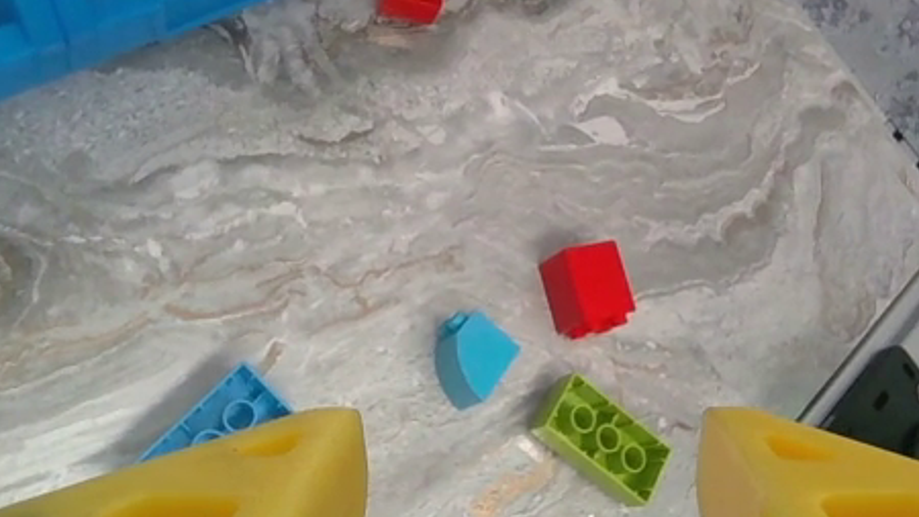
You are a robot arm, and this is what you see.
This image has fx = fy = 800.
From the fingertips, the distance to the lime brick located at (603, 436) comes to 32.2 cm.
The straight-line distance between the gripper tips and the red brick located at (585, 287) is 31.2 cm.
